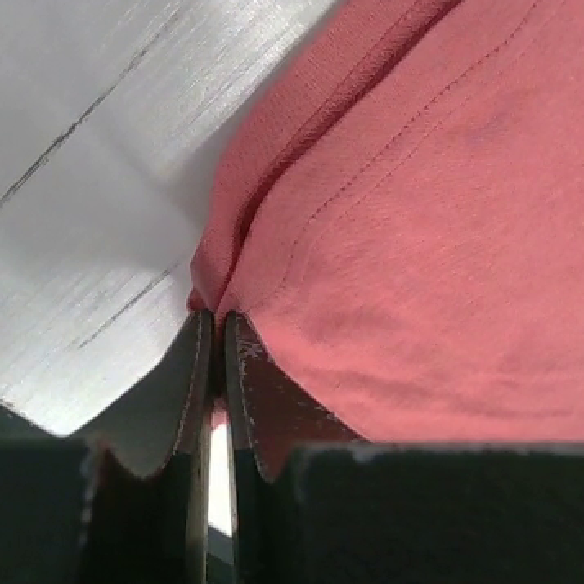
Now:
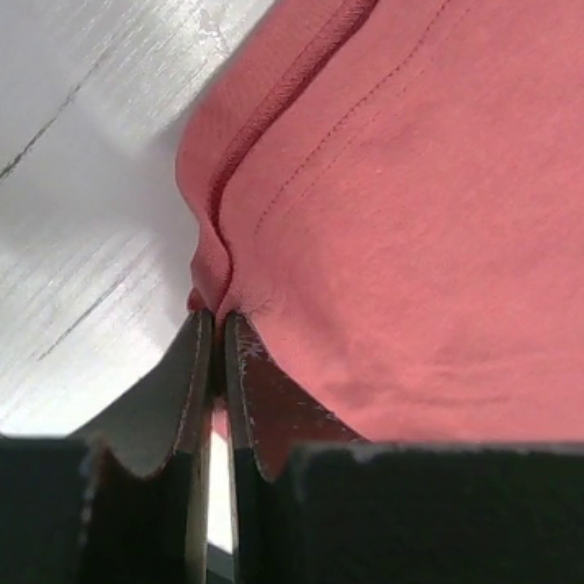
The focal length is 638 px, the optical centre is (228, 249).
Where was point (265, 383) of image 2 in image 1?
on the gripper
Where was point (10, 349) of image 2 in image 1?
[49, 335]
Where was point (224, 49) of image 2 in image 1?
[307, 18]
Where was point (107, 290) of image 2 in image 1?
[157, 277]
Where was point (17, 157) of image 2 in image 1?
[69, 128]
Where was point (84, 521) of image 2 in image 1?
on the gripper
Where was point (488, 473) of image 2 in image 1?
on the gripper
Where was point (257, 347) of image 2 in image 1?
on the gripper
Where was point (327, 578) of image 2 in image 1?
on the gripper
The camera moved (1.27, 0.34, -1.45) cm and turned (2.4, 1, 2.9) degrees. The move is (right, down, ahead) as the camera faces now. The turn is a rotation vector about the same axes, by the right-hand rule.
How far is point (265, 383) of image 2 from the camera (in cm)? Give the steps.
Match in image 1: it moves with the camera, so can't triangulate
Depth by eye: about 9.6 cm
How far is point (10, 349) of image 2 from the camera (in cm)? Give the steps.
Match in image 1: (49, 335)
Lens distortion: small
Corrected for the turn = (49, 335) rotated by (-2.4, -1, -2.9) degrees = (41, 372)
Disparity in x = 41 - 10 = 31 px
Pixels from centre = 41 - 228 = -187 px
Depth = (focal length * move right - pixels from centre * move ahead) / disparity = (638 * 1.27 - (-187) * (-1.45)) / 31 = (810.26 - 271.15) / 31 = 539.11 / 31 = 17.4 cm
